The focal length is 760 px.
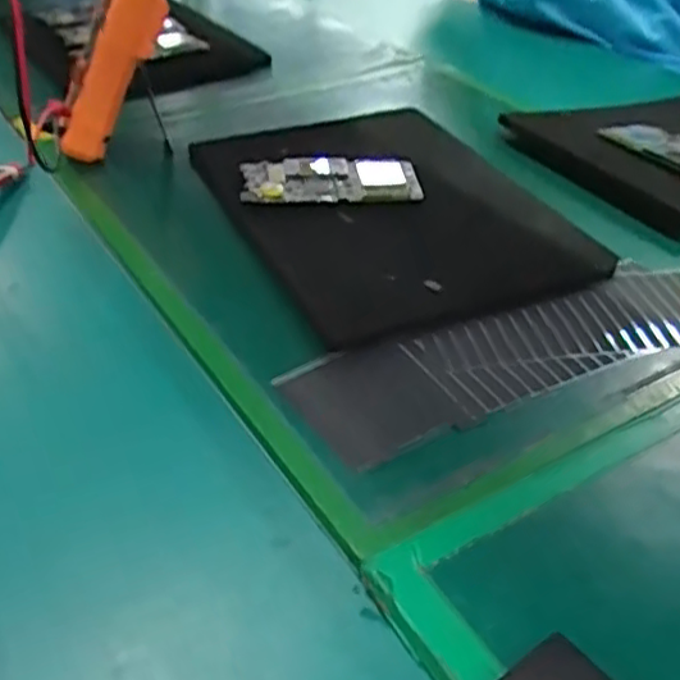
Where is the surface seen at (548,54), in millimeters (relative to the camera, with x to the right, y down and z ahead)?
(262, -356, 998)

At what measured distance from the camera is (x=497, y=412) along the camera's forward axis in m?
0.46

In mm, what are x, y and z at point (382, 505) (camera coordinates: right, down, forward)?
(23, 91, 415)

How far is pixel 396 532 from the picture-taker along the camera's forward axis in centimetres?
40.1

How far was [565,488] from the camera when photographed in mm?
422

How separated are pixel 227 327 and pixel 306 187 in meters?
0.17

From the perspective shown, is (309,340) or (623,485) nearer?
(623,485)

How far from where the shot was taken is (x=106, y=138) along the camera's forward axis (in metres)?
0.70

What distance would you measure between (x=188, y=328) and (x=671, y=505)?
33.0 cm

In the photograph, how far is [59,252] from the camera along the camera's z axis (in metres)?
0.59

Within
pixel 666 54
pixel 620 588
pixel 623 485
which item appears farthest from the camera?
pixel 666 54

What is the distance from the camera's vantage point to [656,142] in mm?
700

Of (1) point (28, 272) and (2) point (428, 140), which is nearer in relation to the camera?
(1) point (28, 272)

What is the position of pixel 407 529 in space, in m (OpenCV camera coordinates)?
(0.036, 0.101, 0.402)

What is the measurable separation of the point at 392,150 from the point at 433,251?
0.15m

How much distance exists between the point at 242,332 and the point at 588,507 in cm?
25.5

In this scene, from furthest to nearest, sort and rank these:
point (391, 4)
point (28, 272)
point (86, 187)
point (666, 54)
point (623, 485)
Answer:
point (391, 4), point (666, 54), point (86, 187), point (28, 272), point (623, 485)

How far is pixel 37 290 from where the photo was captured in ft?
2.00

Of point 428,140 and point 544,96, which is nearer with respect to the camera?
point 428,140

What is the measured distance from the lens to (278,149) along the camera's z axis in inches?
27.01

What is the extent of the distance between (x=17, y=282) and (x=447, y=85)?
0.53 metres

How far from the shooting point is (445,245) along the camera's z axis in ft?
1.95

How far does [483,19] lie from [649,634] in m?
0.89
